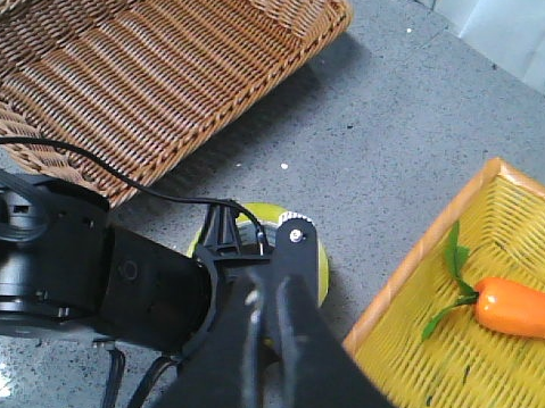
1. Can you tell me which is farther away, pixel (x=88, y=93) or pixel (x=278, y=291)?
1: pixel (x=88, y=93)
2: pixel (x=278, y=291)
1
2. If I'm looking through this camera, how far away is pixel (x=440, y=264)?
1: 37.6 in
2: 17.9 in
2
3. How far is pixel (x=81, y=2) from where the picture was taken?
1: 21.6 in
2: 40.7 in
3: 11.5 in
1
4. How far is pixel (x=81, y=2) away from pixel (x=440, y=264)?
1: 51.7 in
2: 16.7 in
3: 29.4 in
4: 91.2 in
2
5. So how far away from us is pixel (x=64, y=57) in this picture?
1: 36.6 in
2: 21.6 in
2
